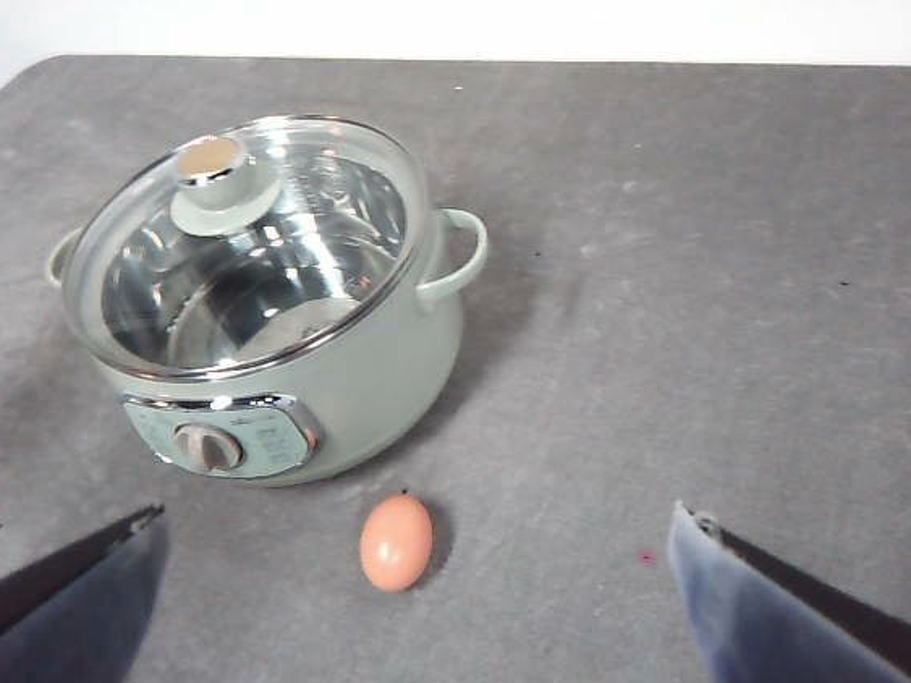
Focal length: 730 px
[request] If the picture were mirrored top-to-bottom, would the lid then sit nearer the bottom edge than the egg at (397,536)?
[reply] Yes.
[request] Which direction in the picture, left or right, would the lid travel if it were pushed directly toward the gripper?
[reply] Right.
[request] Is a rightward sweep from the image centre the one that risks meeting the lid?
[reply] No.
